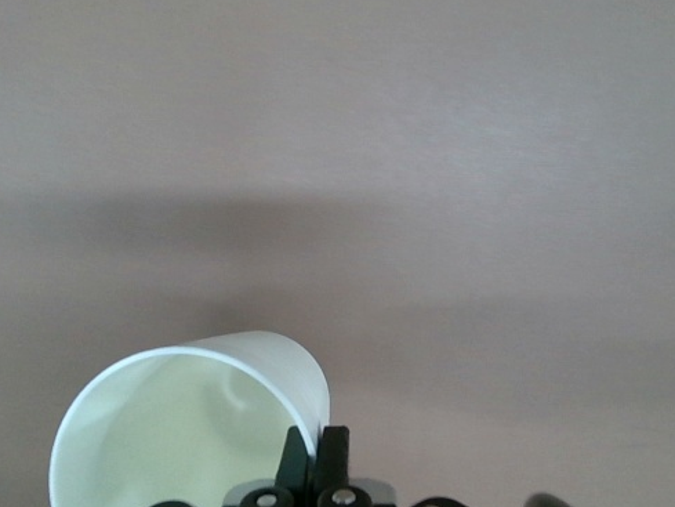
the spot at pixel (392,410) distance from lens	12.4 inches
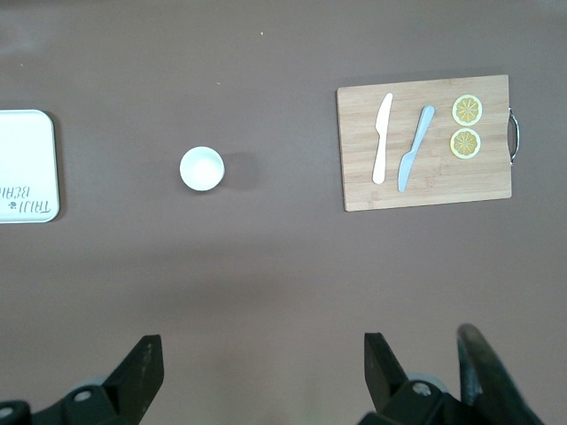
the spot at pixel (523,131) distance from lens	26.4 inches
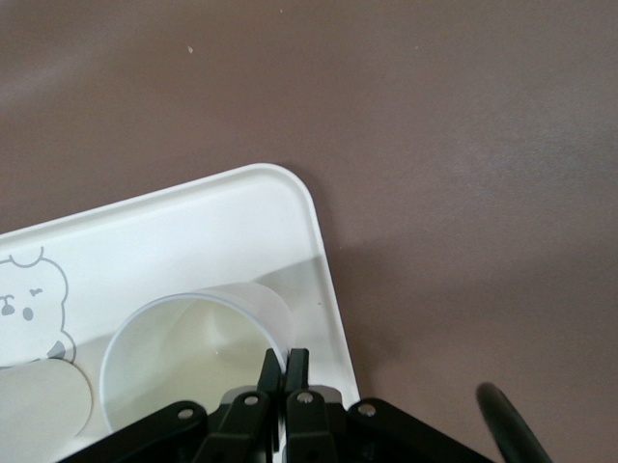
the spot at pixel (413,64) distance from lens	8.9 inches
